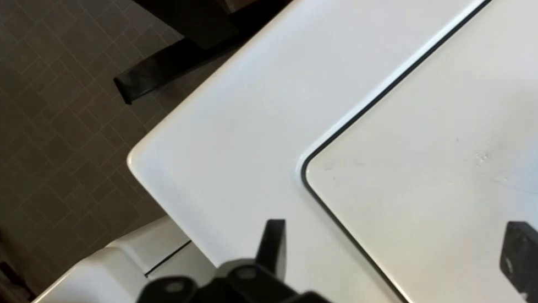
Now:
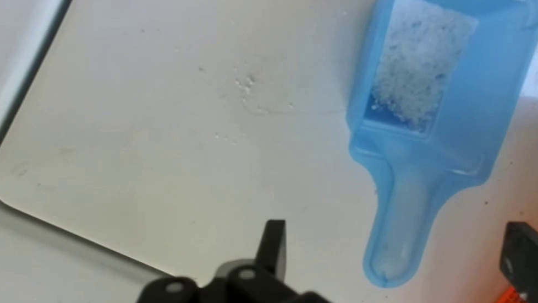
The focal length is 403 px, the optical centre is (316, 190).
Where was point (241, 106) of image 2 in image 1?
[473, 169]
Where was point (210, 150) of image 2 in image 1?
[442, 191]
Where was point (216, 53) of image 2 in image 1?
[470, 133]
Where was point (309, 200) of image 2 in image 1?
[493, 248]
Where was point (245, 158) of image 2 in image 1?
[462, 203]
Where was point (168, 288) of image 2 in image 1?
on the gripper
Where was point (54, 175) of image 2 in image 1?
[344, 175]
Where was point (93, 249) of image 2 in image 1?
[343, 229]
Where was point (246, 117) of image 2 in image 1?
[473, 177]
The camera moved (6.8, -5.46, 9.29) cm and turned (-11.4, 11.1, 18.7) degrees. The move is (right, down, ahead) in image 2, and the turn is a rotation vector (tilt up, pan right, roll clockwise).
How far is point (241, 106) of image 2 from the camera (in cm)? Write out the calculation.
Match in image 1: (473, 169)
Lens distortion: small
With the camera's turn undone = (473, 169) rotated by (11.4, -11.1, -18.7) degrees = (366, 54)
Parallax in x = 366 - 241 = 125 px
Pixels from centre = 366 - 316 = 50 px
Depth = (focal length * move right - pixels from centre * move ahead) / parallax = (403 * 6.8 - 50 * 9.29) / 125 = (2740.4 - 464.5) / 125 = 2275.9 / 125 = 18.2 cm
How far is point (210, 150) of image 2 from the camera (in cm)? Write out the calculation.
Match in image 1: (442, 191)
Lens distortion: small
With the camera's turn undone = (442, 191) rotated by (11.4, -11.1, -18.7) degrees = (344, 85)
Parallax in x = 344 - 210 = 134 px
Pixels from centre = 344 - 316 = 28 px
Depth = (focal length * move right - pixels from centre * move ahead) / parallax = (403 * 6.8 - 28 * 9.29) / 134 = (2740.4 - 260.12) / 134 = 2480.28 / 134 = 18.5 cm
